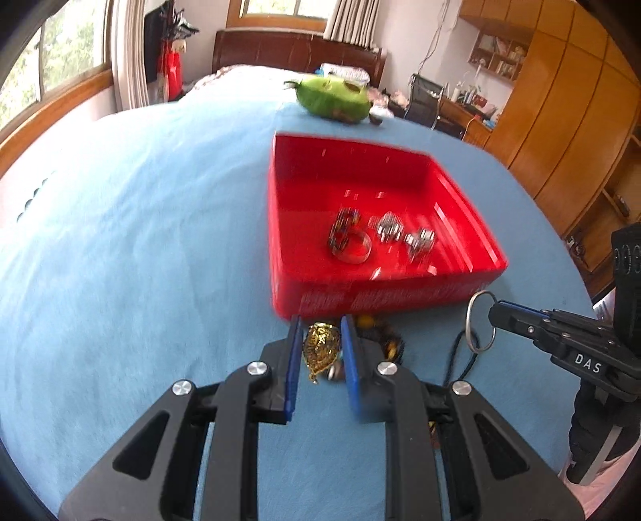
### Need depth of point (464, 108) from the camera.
about 189.7cm

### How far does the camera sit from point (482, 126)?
about 163.5cm

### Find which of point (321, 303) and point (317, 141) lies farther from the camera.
point (317, 141)

